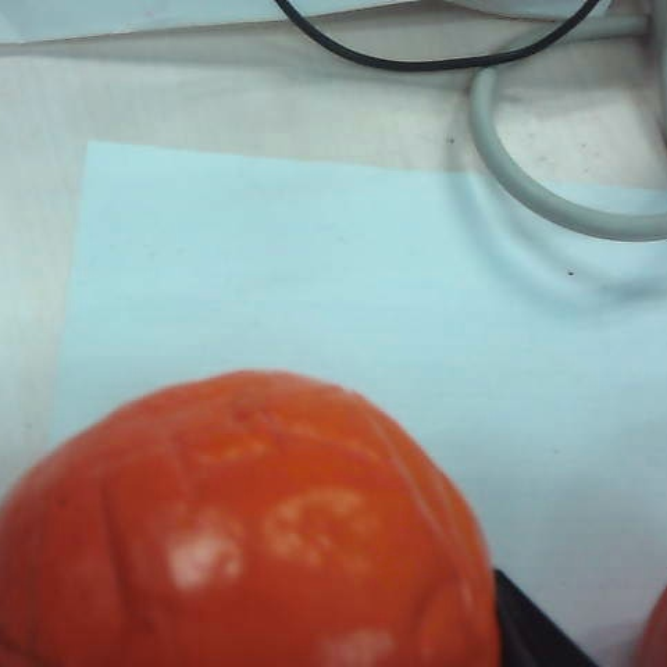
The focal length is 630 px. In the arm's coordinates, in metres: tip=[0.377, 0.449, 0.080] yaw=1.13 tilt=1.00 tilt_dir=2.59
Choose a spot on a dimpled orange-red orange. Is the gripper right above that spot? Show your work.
Dimpled orange-red orange: pixel (246, 520)
Where the gripper would land: (236, 577)
Error right in the image ≈ -0.003 m
Error up in the image ≈ 0.003 m
Image right, in the arm's axes = (cos(yaw), sin(yaw)) = (cos(1.13), sin(1.13)) = (0.427, 0.904)
Image up, in the arm's axes = (-sin(yaw), cos(yaw)) = (-0.904, 0.427)
Move = error right × image right + error up × image up = -0.003 × (0.427, 0.904) + 0.003 × (-0.904, 0.427) = (-0.004, -0.001) m
New position = tip + move = (0.377, 0.449) + (-0.004, -0.001) = (0.373, 0.448) m
Distance to move = √((-0.004)² + (-0.001)²) = 0.004 m
Lined up (within 0.02 m)? 0.004 < 0.02, so yes
